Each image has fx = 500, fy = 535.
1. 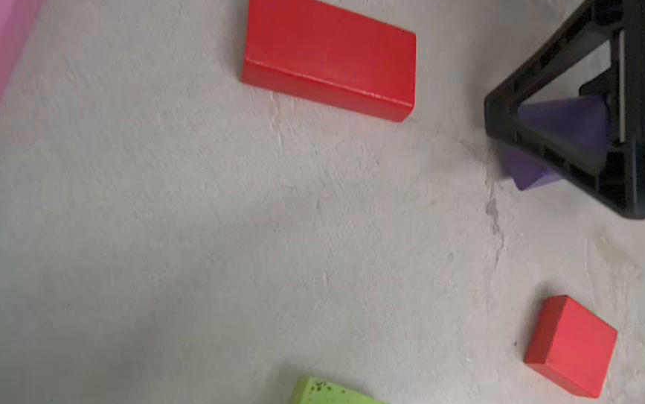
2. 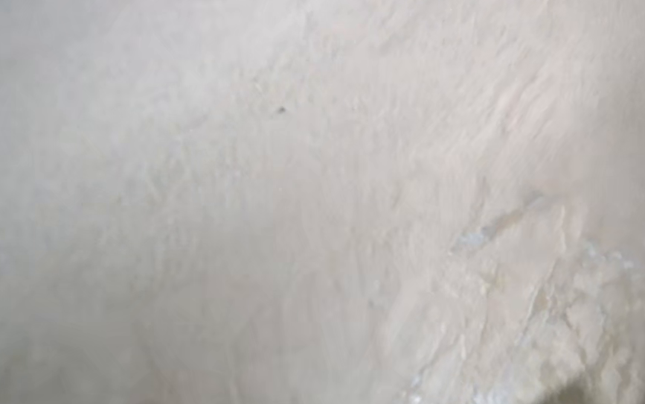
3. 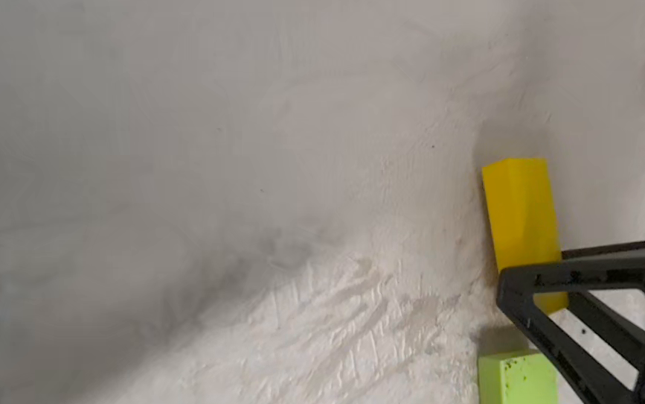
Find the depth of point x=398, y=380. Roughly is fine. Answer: Depth: 166 millimetres.
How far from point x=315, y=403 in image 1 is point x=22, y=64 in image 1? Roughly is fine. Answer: Roughly 125 millimetres.
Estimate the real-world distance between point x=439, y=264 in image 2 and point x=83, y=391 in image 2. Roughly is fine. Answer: It comes to 60 millimetres.
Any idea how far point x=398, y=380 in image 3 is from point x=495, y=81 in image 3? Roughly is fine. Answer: Estimated: 119 millimetres.
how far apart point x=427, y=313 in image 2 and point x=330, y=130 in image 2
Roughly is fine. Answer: Approximately 36 millimetres.
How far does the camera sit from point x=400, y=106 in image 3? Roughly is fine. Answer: Looks like 184 millimetres.
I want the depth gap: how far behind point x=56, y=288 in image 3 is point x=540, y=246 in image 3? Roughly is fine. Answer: Estimated 43 millimetres.
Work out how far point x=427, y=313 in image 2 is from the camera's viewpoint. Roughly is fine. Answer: Approximately 91 millimetres.
